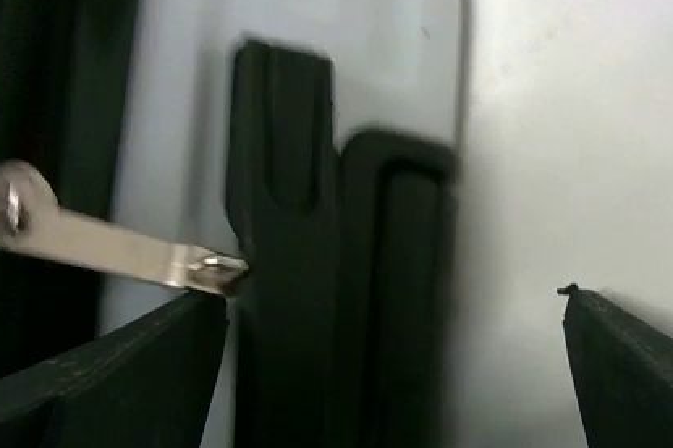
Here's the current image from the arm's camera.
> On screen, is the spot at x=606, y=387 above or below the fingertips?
Below.
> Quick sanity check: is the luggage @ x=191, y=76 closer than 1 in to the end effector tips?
No.
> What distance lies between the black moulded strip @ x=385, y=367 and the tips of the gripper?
Around 29 mm.
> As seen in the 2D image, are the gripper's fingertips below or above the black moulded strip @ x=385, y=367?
Above.
